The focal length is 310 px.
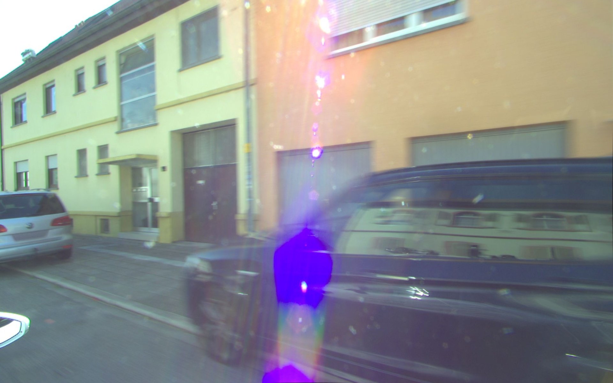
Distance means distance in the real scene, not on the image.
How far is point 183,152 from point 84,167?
540cm

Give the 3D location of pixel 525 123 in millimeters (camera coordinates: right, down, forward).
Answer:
(3399, -1104, 4885)

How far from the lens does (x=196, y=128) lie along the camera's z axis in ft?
29.4

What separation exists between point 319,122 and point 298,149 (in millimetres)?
723

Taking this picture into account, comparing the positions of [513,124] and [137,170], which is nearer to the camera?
[513,124]

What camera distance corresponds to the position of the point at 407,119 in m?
5.76

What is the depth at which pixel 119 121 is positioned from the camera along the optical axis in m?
10.7

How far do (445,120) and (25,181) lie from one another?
18541 millimetres

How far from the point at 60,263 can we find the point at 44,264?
37 cm

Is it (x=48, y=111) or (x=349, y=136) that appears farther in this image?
(x=48, y=111)

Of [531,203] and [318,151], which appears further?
[318,151]

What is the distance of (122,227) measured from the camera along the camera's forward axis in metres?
10.7

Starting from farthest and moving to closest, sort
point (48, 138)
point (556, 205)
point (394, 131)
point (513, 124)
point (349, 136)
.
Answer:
1. point (48, 138)
2. point (349, 136)
3. point (394, 131)
4. point (513, 124)
5. point (556, 205)

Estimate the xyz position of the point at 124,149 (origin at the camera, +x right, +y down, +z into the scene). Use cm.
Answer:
(-610, -155, 1048)

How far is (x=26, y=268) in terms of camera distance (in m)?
6.64

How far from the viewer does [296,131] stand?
7007 millimetres

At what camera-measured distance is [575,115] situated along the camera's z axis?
4.55 metres

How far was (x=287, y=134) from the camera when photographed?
7.11m

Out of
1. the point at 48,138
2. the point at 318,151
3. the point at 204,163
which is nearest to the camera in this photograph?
the point at 318,151

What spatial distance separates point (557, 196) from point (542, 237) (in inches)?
8.8

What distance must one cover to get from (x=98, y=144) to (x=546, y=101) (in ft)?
42.8

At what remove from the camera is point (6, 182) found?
1606cm

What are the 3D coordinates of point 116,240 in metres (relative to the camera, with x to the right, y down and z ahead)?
(-6.07, 1.33, 10.00)
